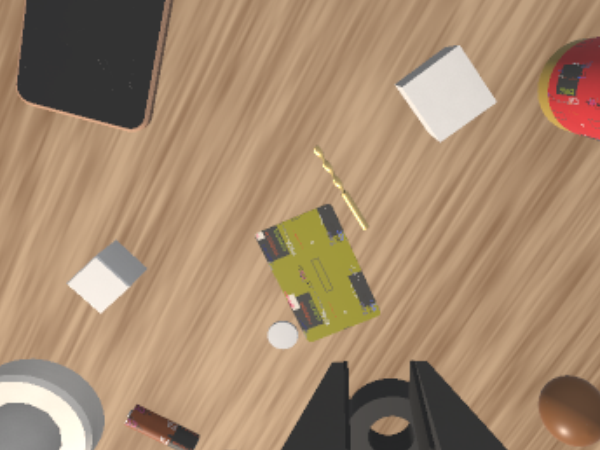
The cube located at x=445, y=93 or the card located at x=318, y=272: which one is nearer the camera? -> The cube.
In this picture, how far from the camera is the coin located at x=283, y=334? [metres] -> ~0.334 metres.
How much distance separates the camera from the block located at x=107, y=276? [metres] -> ~0.302 metres.
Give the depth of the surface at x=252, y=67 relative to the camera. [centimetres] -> ~27.9 centimetres.
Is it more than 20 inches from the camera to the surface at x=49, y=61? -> No.
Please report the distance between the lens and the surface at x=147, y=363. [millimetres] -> ~353 millimetres.
